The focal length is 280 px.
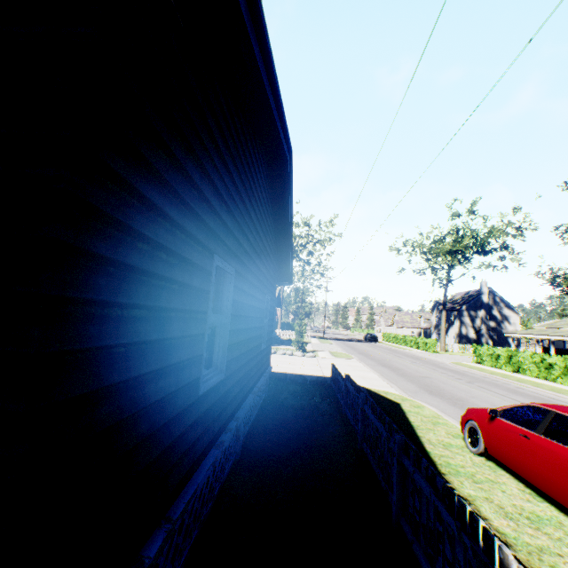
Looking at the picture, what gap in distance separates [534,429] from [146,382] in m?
6.71

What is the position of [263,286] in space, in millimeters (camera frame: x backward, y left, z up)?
(-7562, 555, -59)

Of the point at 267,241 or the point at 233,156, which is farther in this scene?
the point at 267,241

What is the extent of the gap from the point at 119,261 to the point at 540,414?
7.24 m

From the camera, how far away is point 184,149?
7.75ft

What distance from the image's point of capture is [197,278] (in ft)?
9.37

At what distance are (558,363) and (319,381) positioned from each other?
17.7m

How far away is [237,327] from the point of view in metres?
4.82

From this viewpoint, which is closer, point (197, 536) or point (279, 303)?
point (197, 536)

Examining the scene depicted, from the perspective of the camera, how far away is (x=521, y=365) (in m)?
22.1

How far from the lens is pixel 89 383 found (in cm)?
147

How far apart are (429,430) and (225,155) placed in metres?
8.66

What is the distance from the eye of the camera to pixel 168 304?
227cm

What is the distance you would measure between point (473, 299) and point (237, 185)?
56647 millimetres

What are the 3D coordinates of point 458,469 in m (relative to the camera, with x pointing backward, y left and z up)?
(-5.81, -3.57, -3.80)

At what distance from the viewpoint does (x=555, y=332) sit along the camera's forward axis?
32.7 meters

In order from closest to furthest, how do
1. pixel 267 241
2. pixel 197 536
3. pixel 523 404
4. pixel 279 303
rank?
pixel 197 536
pixel 523 404
pixel 267 241
pixel 279 303

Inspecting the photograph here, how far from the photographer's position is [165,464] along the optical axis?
243cm

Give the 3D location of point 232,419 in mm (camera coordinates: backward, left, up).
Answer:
(-4910, 898, -2340)

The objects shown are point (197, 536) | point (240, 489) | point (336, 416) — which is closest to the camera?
point (197, 536)

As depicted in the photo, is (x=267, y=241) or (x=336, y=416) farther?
(x=336, y=416)

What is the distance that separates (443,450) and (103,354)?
7.86 meters

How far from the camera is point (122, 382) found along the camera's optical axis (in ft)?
5.74
